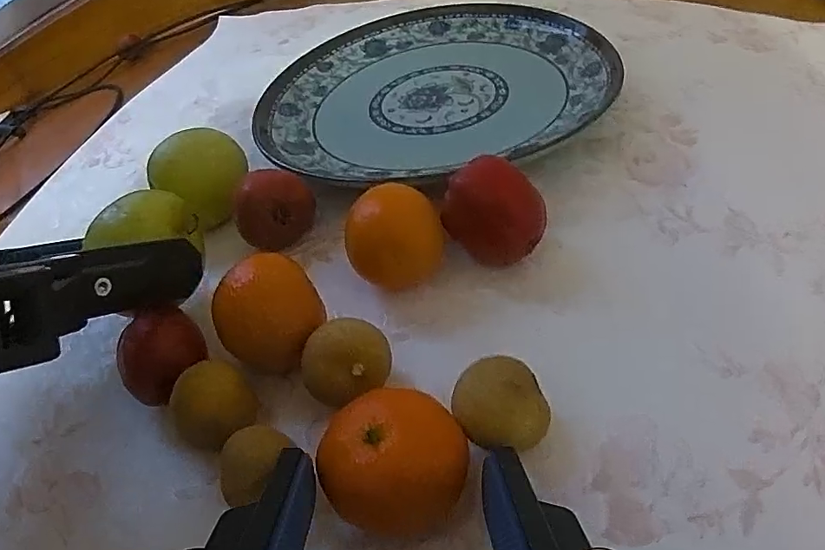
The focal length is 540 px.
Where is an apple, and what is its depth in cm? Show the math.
Location: (277, 206)
Edges: (234, 210), (315, 210)
Span in the image = 315 - 234 = 81 px
Physical span ≈ 3.0 cm
Depth = focal length × physical span / span in the image = 540 × 3.0 / 81 = 20.0 cm
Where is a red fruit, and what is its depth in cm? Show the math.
Location: (494, 210)
Edges: (455, 172), (532, 250)
Span in the image = √((532 - 455)² + (250 - 172)²) = 110 px
Physical span ≈ 3.4 cm
Depth = focal length × physical span / span in the image = 540 × 3.4 / 110 = 16.7 cm
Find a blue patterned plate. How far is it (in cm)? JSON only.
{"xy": [407, 96], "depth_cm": 24.7}
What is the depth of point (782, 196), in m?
0.164
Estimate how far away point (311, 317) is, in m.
0.152
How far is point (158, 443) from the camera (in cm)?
16.0
